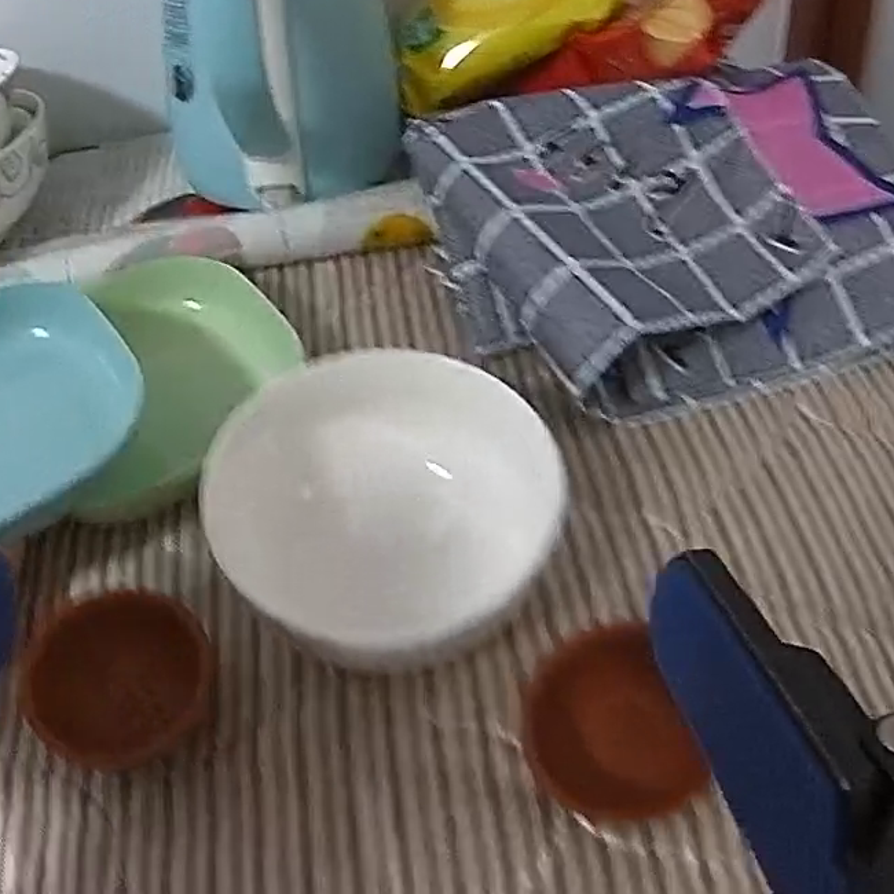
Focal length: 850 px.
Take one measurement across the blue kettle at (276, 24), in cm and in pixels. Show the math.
True size ≈ 12.8 cm
Opposite edges: (163, 39), (384, 11)
Apparent size = √((384 - 163)² + (39 - 11)²) = 223 px
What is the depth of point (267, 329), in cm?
40.2
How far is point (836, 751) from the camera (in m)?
0.07
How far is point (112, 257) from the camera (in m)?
0.46
